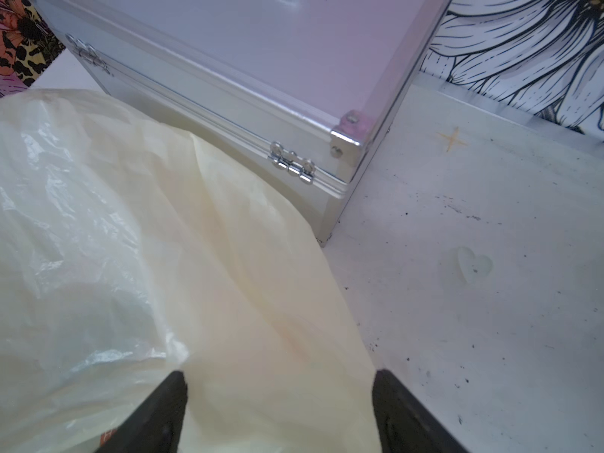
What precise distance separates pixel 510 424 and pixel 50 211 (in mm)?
378

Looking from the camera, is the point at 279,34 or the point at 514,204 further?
the point at 514,204

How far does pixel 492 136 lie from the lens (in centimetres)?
31.9

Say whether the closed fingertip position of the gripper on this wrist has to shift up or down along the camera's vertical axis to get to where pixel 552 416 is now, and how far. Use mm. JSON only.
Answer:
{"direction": "down", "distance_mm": 97}

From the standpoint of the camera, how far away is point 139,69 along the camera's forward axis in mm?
164

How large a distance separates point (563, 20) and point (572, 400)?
32.3 cm

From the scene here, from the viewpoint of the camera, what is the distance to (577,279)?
0.269m

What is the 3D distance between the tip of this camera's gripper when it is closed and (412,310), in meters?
0.199

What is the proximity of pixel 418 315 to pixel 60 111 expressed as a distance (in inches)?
12.36

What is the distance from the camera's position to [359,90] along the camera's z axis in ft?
0.418

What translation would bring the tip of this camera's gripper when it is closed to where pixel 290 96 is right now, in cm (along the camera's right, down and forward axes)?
(0.3, -11.4, 3.6)

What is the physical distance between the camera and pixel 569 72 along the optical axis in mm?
302

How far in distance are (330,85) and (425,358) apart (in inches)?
9.12

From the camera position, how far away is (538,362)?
242 millimetres

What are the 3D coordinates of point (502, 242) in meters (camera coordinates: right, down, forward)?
(0.202, 0.016, 0.278)

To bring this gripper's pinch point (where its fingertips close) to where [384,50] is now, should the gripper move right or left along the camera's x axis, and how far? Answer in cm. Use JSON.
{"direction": "right", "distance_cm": 5.0}

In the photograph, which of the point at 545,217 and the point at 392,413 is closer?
the point at 392,413

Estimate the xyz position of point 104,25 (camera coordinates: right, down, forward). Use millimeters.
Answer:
(-118, -111, 147)

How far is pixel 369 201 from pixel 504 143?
171 mm

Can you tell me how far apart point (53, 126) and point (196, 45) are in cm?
9.6

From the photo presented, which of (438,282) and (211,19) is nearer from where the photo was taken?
(211,19)

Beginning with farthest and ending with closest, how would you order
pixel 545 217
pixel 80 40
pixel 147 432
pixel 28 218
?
pixel 545 217 > pixel 80 40 > pixel 28 218 > pixel 147 432

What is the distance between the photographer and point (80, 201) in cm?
13.6

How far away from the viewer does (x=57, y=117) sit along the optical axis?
142 mm

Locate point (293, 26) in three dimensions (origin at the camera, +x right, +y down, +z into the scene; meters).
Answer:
(-0.005, -0.099, 0.140)

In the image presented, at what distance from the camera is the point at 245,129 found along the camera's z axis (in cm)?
15.6

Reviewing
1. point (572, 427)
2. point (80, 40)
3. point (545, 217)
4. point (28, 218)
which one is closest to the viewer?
point (28, 218)
